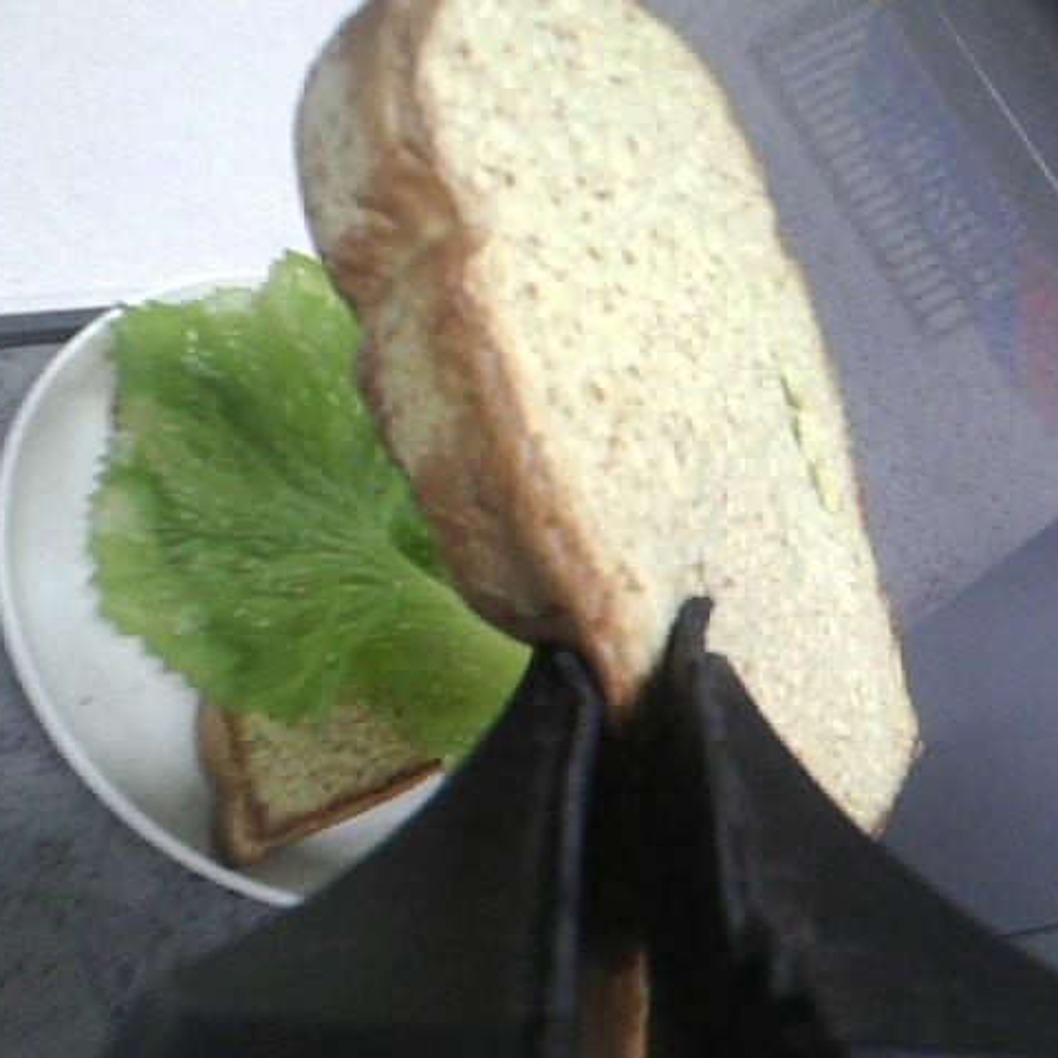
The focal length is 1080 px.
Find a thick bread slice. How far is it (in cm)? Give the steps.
Location: (289, 781)
Endpoints: (212, 783), (417, 783)
Size in the image = 417 − 212 = 205 px
Real size ≈ 4.7 cm
Depth = focal length × real size / size in the image = 1080 × 4.7 / 205 = 24.8 cm
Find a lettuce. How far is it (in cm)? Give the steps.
Location: (265, 549)
Endpoints: (144, 305), (350, 698)
Size in the image = √((350 − 144)² + (698 − 305)²) = 444 px
Real size ≈ 11.5 cm
Depth = focal length × real size / size in the image = 1080 × 11.5 / 444 = 28.0 cm
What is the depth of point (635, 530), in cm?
11.8
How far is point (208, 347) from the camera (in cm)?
27.8
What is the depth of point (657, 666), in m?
0.117
